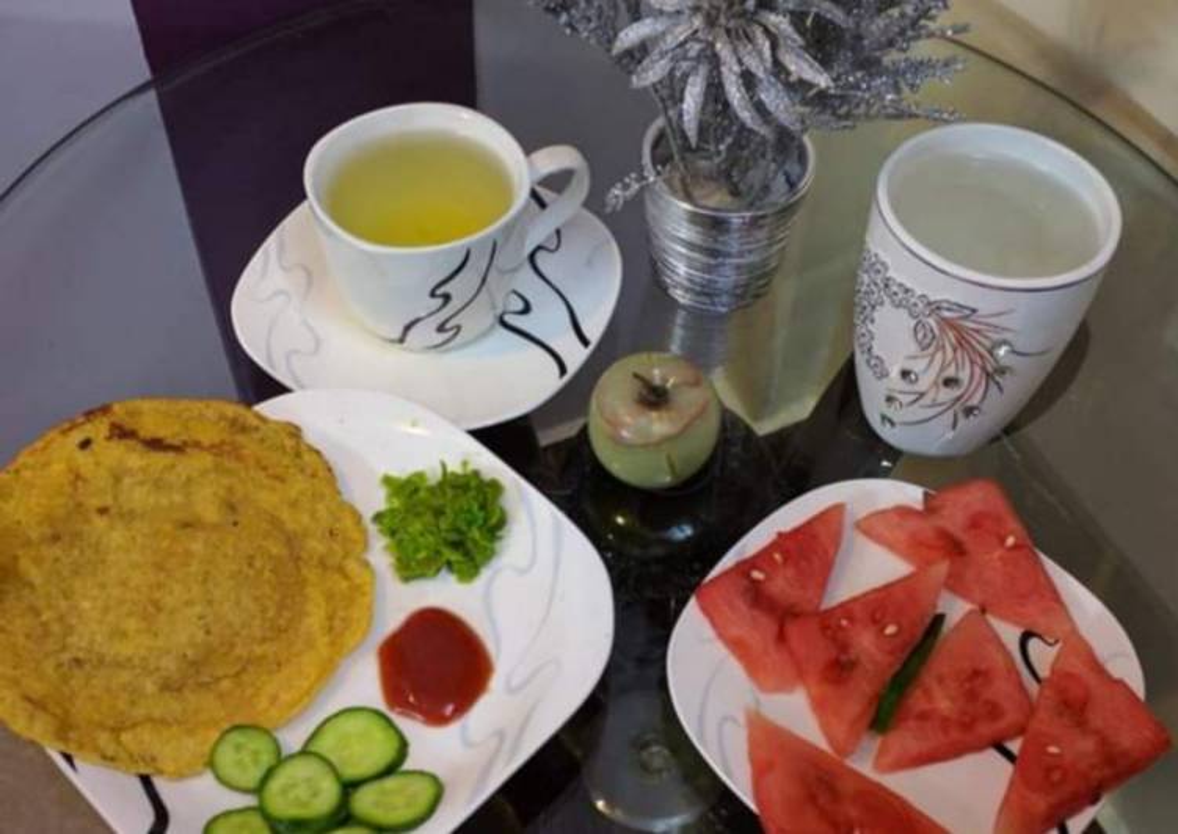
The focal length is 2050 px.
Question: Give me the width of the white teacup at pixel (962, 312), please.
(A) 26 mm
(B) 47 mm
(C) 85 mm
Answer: (C) 85 mm

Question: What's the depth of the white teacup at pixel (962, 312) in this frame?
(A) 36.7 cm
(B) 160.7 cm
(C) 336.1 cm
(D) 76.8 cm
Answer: (D) 76.8 cm

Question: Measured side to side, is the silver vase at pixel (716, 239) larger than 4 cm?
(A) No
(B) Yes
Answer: (B) Yes

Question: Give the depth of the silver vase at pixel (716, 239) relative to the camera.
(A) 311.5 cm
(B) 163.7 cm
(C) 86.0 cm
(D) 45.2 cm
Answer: (C) 86.0 cm

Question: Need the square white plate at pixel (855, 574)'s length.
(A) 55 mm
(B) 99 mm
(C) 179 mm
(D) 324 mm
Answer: (C) 179 mm

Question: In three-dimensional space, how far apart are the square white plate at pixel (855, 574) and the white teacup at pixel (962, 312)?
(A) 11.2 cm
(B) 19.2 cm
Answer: (A) 11.2 cm

